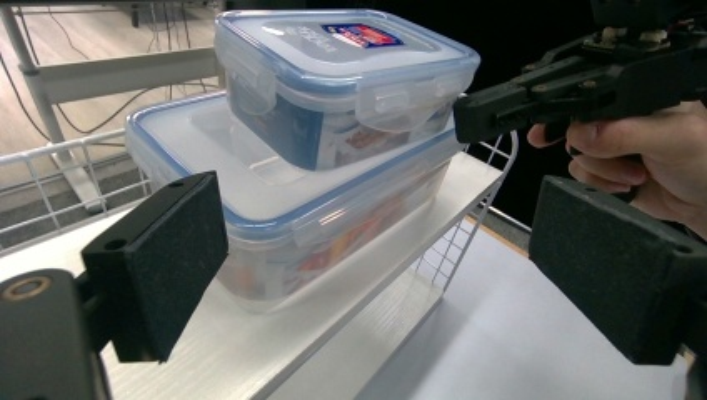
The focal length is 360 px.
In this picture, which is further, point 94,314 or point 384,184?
point 384,184

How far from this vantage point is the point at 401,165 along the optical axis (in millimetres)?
208

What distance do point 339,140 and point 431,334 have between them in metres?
0.329

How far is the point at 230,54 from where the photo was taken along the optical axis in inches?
7.10

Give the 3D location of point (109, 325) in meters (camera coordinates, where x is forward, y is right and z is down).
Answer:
(0.067, -0.046, 0.023)

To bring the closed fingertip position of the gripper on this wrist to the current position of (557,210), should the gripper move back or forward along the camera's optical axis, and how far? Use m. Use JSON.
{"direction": "back", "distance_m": 0.021}

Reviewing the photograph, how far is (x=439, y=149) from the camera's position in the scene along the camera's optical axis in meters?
0.232

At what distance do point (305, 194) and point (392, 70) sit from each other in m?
0.072

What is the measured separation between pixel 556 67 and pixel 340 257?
0.173 metres

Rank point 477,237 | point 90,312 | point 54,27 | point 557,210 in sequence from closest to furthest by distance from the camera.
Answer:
point 90,312, point 557,210, point 477,237, point 54,27

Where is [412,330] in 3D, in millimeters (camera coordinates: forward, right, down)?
(413, 67, 149)

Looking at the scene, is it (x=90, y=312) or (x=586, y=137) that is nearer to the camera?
(x=90, y=312)

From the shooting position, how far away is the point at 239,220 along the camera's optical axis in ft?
0.501

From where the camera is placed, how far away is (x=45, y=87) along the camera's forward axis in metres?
1.309

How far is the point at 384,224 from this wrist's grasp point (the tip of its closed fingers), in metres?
0.129

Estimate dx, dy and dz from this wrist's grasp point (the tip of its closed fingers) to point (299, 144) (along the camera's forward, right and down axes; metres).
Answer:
(0.058, -0.035, -0.028)

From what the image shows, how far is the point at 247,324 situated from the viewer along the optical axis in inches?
7.13

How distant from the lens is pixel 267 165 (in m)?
0.187

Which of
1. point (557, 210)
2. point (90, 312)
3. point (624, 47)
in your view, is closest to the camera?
point (90, 312)

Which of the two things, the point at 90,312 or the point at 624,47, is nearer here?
the point at 90,312

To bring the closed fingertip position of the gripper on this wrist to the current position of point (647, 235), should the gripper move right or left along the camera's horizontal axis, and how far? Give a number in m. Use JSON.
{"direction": "right", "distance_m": 0.045}

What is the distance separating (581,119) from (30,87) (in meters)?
1.723

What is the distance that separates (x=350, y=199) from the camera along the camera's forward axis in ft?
0.604

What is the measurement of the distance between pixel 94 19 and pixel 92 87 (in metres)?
1.931

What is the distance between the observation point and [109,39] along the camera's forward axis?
99.74 inches

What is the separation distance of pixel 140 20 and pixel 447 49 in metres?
3.260

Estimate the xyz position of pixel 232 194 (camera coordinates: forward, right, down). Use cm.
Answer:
(16.5, -5.5, -0.3)
